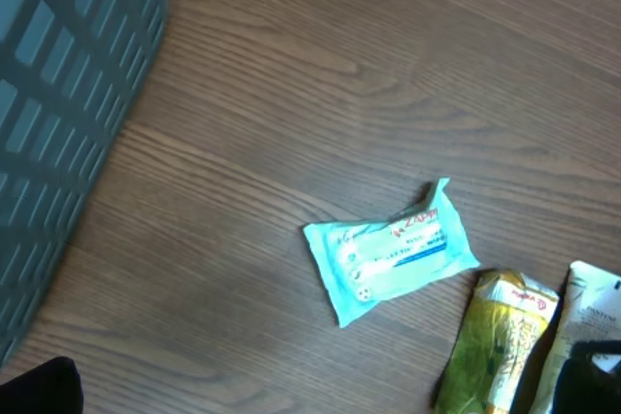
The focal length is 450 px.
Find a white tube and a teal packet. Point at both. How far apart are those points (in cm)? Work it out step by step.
White tube: at (616, 309), depth ≈ 36.3 cm
Teal packet: at (381, 259), depth ≈ 35.0 cm
Gap across the image ≈ 19.8 cm
Depth gap = 36.3 − 35.0 = 1.3 cm
Total distance = √(gap across the image² + depth gap²) = √(19.8² + 1.3²) = 19.8 cm
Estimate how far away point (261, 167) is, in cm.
37.5
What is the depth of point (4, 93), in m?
0.190
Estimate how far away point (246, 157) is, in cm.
37.4
